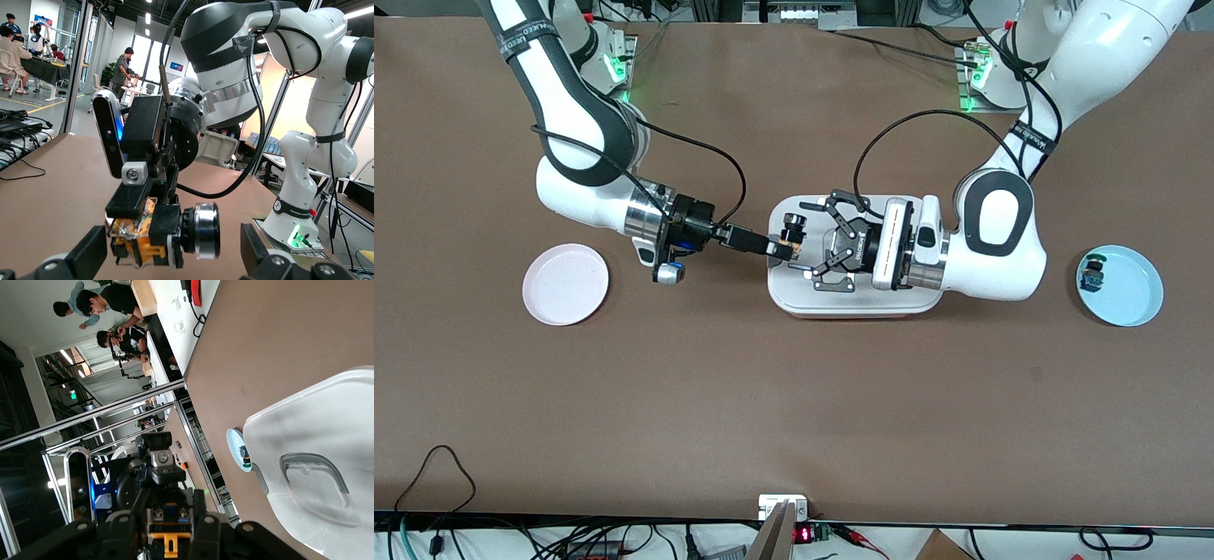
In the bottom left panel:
the tray at (327, 426) distance to camera - 0.233 m
the switch at (170, 538) distance to camera - 0.132 m
pixel (161, 467) distance to camera - 0.168 m
pixel (250, 489) distance to camera - 0.996 m
pixel (267, 410) distance to camera - 0.333 m
pixel (226, 298) distance to camera - 0.621 m
